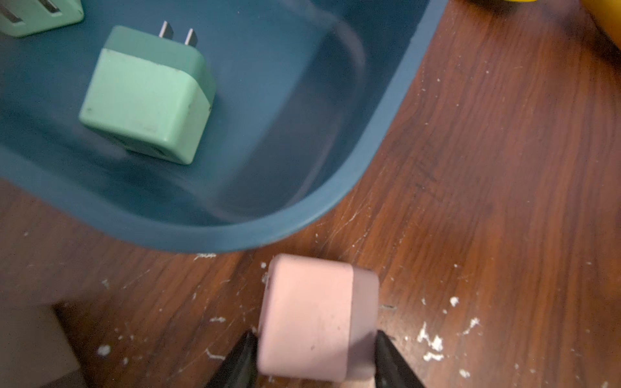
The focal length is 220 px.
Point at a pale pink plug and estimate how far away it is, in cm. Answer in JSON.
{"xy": [318, 321], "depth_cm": 7.4}
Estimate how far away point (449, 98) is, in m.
0.145
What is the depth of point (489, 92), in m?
0.151
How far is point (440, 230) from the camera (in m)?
0.127
